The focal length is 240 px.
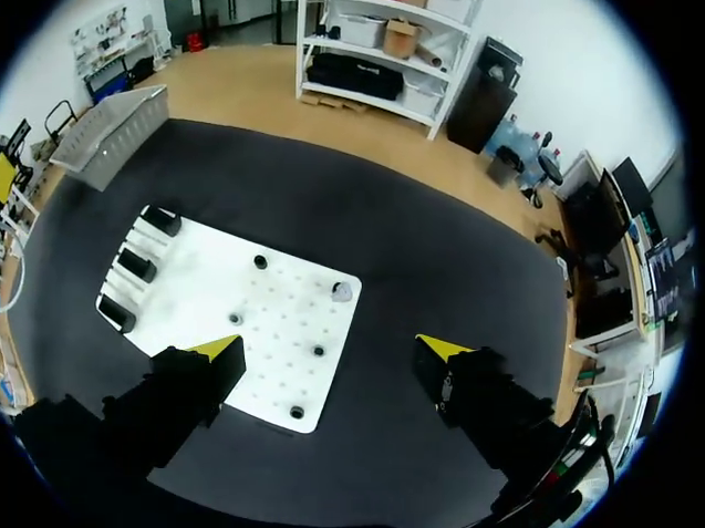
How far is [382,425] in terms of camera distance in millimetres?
184

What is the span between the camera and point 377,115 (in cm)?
159.9

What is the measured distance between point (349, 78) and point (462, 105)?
0.91 m

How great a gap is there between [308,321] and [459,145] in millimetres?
2018

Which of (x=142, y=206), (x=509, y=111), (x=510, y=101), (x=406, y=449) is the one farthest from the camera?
(x=509, y=111)

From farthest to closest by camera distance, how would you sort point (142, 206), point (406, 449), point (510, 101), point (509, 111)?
point (509, 111) > point (510, 101) > point (142, 206) > point (406, 449)

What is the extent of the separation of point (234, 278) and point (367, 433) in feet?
0.65

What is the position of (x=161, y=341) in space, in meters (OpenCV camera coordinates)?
(-0.189, 0.080, 0.167)

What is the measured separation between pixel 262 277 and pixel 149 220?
0.16 meters

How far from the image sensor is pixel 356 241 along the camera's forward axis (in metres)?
0.25

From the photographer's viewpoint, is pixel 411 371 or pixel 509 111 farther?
pixel 509 111

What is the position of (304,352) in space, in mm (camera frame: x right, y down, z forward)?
(-41, 79, 196)

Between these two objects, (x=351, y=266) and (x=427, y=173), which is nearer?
(x=351, y=266)

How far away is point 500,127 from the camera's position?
4.669 feet

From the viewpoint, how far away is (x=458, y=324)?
9.34 inches

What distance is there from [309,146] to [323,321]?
0.24 metres

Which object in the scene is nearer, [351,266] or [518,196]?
[351,266]

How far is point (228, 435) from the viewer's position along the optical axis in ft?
0.50

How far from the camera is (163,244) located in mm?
203

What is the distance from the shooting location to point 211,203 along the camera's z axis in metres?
0.24

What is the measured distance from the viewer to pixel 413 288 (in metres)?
0.24

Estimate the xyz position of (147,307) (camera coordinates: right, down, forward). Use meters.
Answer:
(-0.215, 0.048, 0.175)

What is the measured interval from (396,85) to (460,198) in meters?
0.96
